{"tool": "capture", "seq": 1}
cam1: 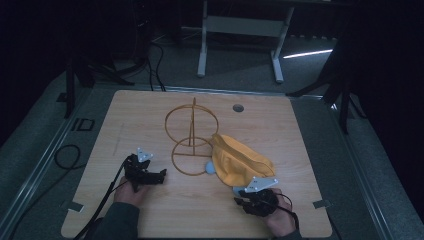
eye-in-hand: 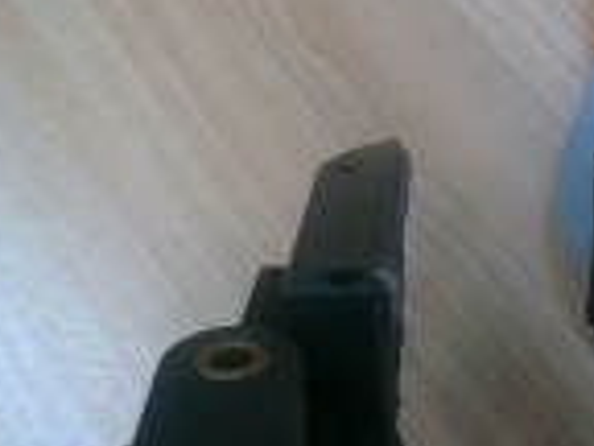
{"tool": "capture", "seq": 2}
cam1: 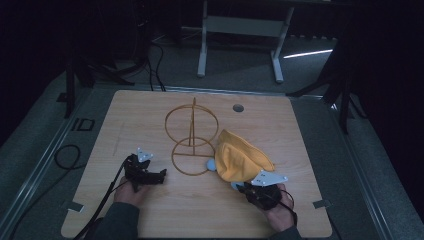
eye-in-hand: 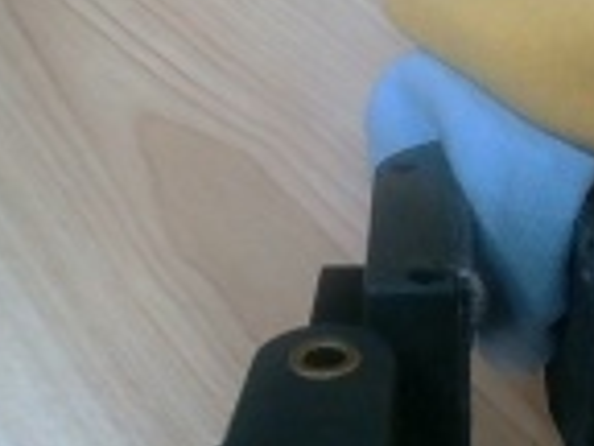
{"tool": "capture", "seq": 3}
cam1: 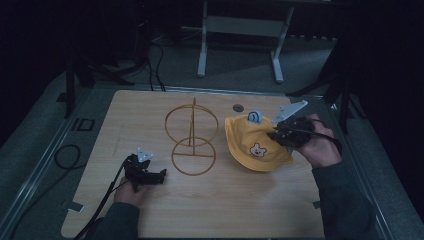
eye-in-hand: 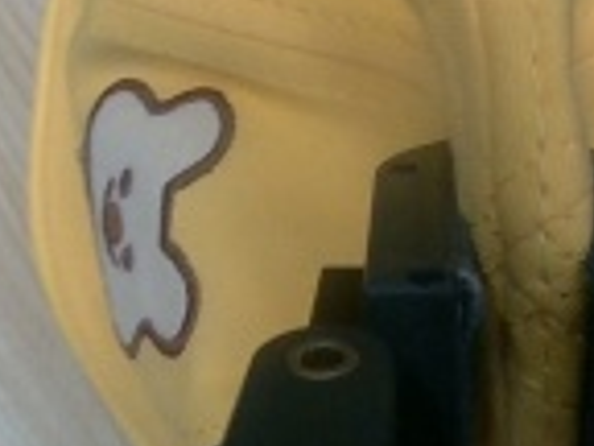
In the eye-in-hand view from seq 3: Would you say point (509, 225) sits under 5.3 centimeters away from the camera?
no

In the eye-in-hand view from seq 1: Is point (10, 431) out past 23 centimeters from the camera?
no

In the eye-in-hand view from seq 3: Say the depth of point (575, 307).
8.4 centimeters

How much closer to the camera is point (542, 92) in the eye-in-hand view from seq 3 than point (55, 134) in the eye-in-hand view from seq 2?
10.5 centimeters

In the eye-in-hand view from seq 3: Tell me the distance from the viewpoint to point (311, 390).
6.9 centimeters

